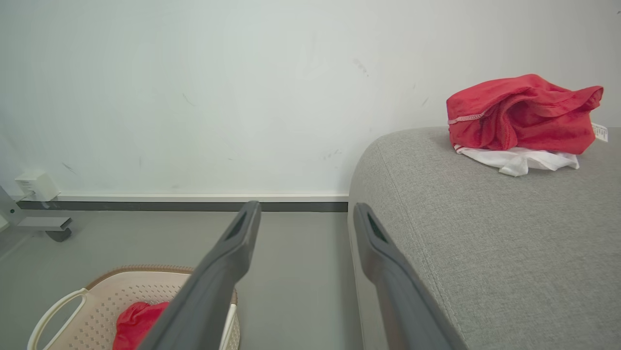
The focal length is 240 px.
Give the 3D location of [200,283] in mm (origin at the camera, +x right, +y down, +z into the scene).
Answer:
(-31, 26, 67)

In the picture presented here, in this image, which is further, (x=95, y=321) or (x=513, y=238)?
(x=95, y=321)

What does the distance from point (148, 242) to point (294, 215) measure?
0.452 metres

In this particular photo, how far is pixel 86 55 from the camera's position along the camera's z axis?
1.746 ft

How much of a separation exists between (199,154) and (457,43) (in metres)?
0.696

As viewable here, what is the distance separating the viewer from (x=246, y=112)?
60.1cm

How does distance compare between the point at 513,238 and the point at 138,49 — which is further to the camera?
the point at 138,49

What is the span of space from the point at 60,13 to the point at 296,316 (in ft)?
2.818

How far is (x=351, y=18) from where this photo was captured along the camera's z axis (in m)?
0.473

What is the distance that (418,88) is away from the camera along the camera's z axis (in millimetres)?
545

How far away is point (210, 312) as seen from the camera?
0.204ft

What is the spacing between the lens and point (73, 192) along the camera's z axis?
2.585 feet

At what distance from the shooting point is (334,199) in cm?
74.2

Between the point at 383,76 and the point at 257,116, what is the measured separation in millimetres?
320

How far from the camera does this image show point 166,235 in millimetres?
726

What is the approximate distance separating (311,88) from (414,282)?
0.564 m

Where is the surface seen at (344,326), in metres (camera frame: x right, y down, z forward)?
(0.074, 0.282, 0.496)

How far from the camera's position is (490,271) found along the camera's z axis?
205 mm

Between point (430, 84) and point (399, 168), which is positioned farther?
point (430, 84)

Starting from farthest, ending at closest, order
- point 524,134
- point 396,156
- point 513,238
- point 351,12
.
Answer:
point 351,12 > point 396,156 > point 524,134 > point 513,238

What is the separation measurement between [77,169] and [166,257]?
1.426 ft

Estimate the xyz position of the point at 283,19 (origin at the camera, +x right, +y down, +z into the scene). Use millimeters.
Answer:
(-53, -362, 481)

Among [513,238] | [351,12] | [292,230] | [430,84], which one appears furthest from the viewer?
[292,230]
